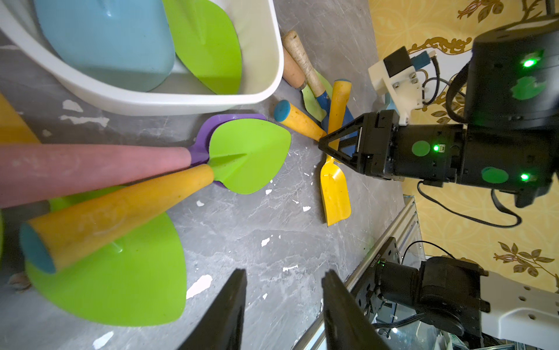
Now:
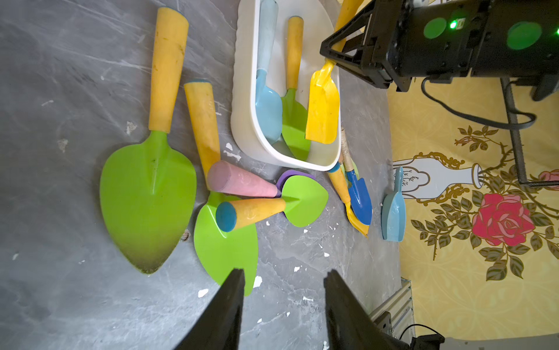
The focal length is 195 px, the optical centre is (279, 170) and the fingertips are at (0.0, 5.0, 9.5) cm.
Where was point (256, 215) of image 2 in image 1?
[128, 217]
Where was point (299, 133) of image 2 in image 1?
[216, 52]
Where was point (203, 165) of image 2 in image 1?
out of view
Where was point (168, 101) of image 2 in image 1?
out of view
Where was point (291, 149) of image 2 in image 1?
[205, 82]
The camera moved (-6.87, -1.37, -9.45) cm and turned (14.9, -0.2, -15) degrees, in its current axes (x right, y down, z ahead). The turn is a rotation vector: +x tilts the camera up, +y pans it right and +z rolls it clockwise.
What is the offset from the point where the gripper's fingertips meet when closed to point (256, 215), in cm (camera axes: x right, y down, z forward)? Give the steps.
Same point in image 1: (128, 217)
Lens distortion: small
With the camera's turn undone = (128, 217) rotated by (-14.9, 0.2, 15) degrees = (104, 229)
Parallax in x = 104 - 256 = -152 px
Pixels from centre = 104 - 279 = -175 px
Depth = (focal length · move right - pixels from centre · move ahead) / parallax = (195 · (-6.87) - (-175) · (-9.45)) / (-152) = (-1339.65 - 1653.75) / (-152) = -2993.4 / (-152) = 19.7 cm
Right of the camera ≈ -2.3 cm
Down from the camera ≈ 4.3 cm
From the fingertips = (right, down, depth) - fingertips = (-2.3, 4.3, 19.7) - (0.0, 5.0, 9.5) = (-2.3, -0.7, 10.2) cm
Is that point where the fingertips would close? no
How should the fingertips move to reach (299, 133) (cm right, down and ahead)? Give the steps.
Same point in image 1: (216, 52)
Lens distortion: small
With the camera's turn undone = (216, 52) rotated by (-14.9, 0.2, 15) degrees = (247, 102)
Parallax in x = 247 - 299 = -52 px
Pixels from centre = 247 - 279 = -32 px
Depth = (focal length · move right - pixels from centre · move ahead) / parallax = (195 · (-6.87) - (-32) · (-9.45)) / (-52) = (-1339.65 - 302.4) / (-52) = -1642.05 / (-52) = 31.6 cm
Right of the camera ≈ 3.3 cm
Down from the camera ≈ -5.5 cm
From the fingertips = (right, down, depth) - fingertips = (3.3, -5.5, 31.6) - (0.0, 5.0, 9.5) = (3.3, -10.5, 22.1) cm
Is that point where the fingertips would close? no
